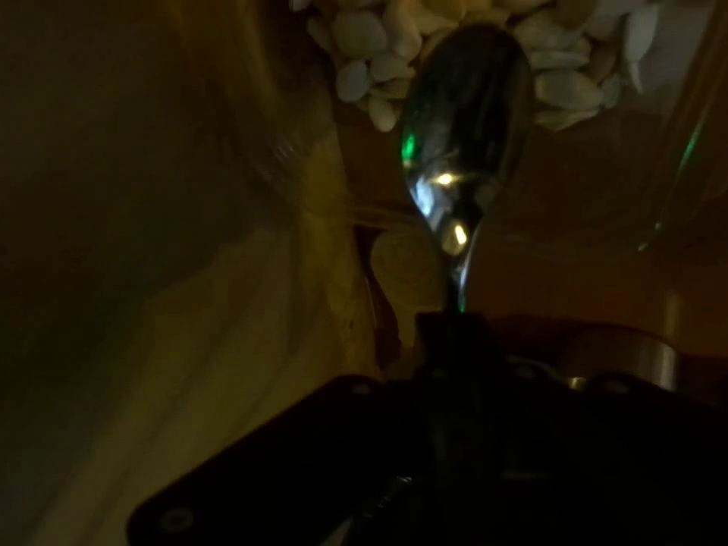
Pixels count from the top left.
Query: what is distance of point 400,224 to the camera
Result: The range from the camera to point 400,224 is 28.7 centimeters.
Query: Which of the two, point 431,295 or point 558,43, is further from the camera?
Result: From the camera's viewpoint, the farther of point 431,295 and point 558,43 is point 431,295.
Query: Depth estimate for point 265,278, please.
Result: Along the camera's viewing axis, point 265,278 is 23.7 centimeters out.
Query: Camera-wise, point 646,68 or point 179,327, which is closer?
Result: For point 646,68 versus point 179,327, closer to the camera is point 646,68.
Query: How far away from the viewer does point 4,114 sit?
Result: From the viewpoint of this photo, point 4,114 is 12.0 centimeters away.
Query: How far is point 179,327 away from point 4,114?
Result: In the real scene, point 179,327 and point 4,114 are separated by 9.0 centimeters, point to point.
